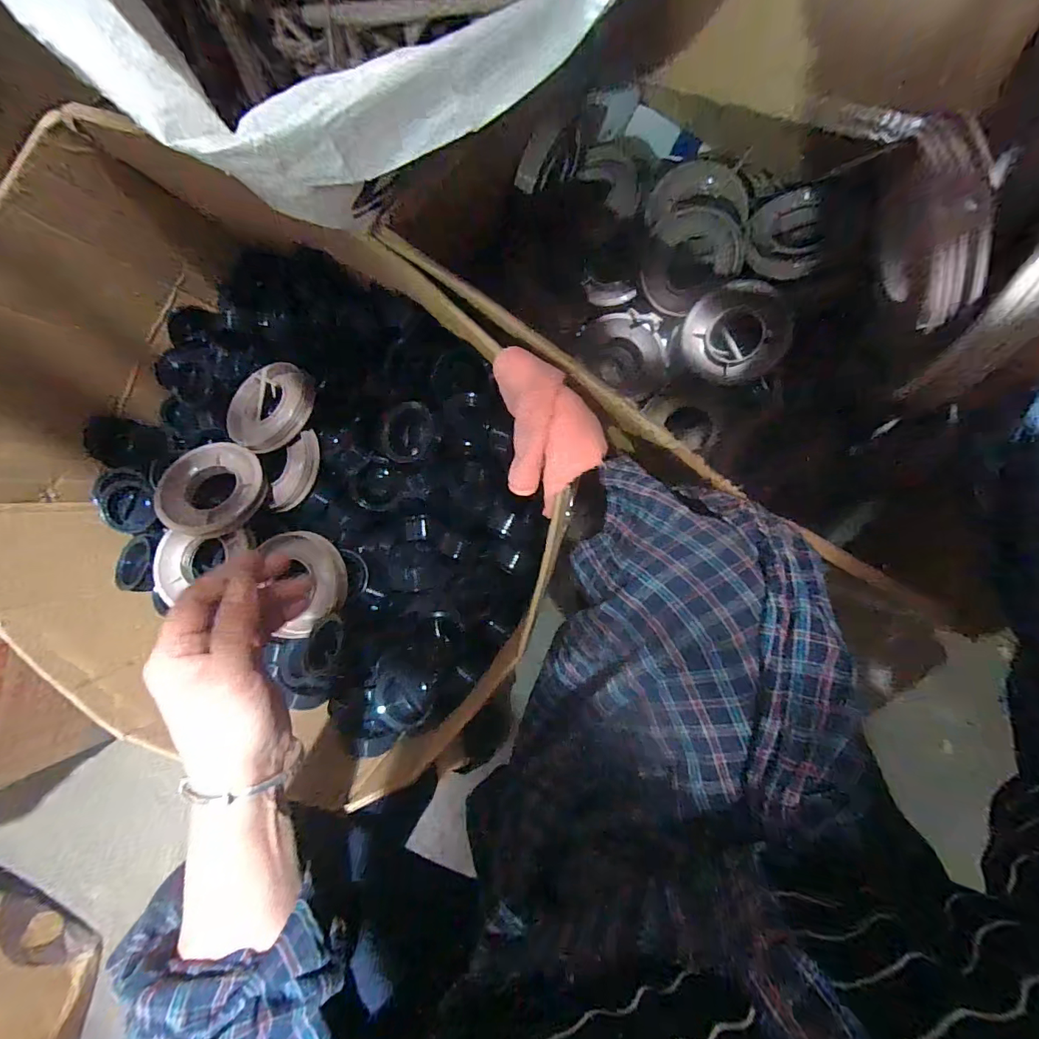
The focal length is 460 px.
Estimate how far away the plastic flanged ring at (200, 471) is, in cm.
57.9
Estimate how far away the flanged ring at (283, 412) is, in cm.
60.3
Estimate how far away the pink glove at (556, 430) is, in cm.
38.7
